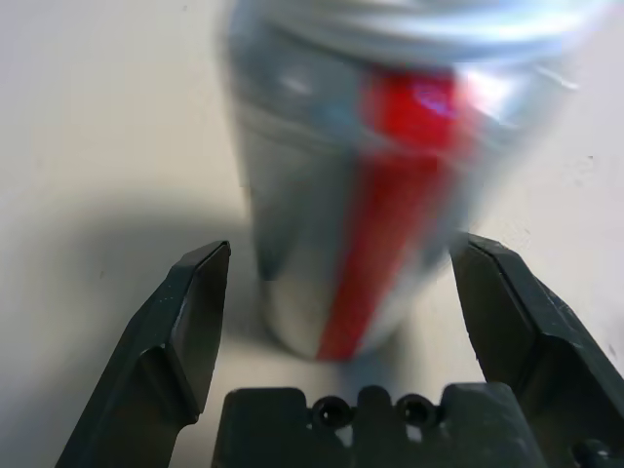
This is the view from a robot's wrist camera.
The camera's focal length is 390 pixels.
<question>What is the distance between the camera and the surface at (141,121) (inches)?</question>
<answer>7.0in</answer>
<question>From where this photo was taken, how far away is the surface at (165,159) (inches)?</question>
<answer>6.6in</answer>
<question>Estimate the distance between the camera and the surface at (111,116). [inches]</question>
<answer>7.1in</answer>
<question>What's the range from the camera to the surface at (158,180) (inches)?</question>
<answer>6.4in</answer>
